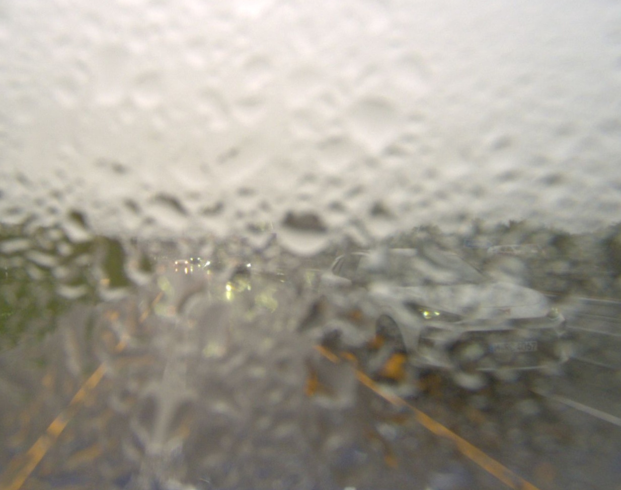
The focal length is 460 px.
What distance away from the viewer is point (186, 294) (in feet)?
61.7

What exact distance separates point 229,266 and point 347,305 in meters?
25.8

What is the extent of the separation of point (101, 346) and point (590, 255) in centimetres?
1594

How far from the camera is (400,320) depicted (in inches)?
255

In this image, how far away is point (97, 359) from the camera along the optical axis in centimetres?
710

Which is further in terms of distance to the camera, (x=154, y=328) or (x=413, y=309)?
(x=154, y=328)

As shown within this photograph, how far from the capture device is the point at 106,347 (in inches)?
316

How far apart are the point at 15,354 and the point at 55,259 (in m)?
51.8

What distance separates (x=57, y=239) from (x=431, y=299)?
63.3 meters

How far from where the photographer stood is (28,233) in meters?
53.2

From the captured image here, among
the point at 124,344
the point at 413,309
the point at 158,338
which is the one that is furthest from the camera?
the point at 158,338

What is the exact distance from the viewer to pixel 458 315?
21.3ft

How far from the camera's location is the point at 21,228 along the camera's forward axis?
5313 cm

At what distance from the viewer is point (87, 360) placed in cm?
699

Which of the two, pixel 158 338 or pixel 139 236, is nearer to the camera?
pixel 158 338

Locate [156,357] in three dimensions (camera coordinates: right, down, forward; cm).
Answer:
(-262, 189, 726)

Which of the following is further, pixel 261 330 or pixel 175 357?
pixel 261 330

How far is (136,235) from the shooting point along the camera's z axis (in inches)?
1646

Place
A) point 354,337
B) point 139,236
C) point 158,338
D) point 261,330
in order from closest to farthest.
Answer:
point 354,337, point 158,338, point 261,330, point 139,236

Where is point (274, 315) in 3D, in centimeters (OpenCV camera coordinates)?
(-112, 191, 1242)

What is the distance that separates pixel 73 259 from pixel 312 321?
55.7 metres

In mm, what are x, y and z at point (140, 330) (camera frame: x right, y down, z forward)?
(-3980, 1979, 9946)

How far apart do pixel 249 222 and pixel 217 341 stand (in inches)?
1827
